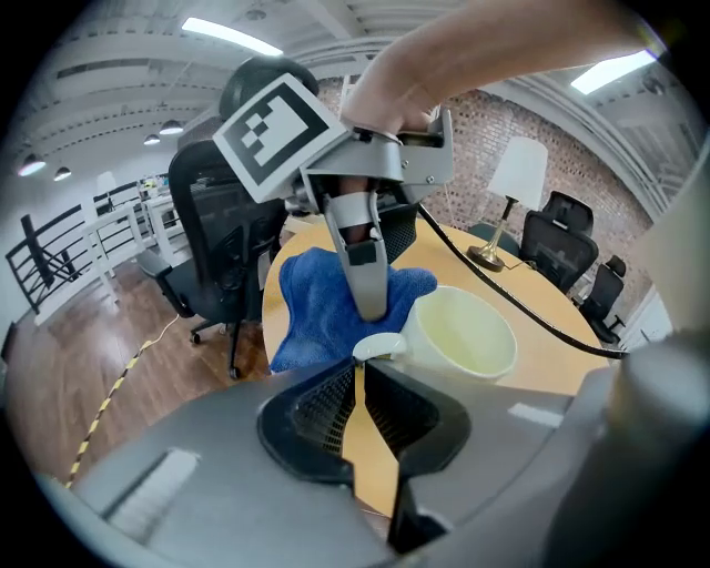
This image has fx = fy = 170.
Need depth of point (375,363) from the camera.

Around 9.8 cm

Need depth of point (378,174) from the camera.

Around 9.3 cm

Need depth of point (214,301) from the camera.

Around 50.8 cm

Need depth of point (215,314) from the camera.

Around 53.4 cm

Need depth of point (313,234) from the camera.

Around 41.9 cm

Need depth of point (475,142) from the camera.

Around 142.1 cm

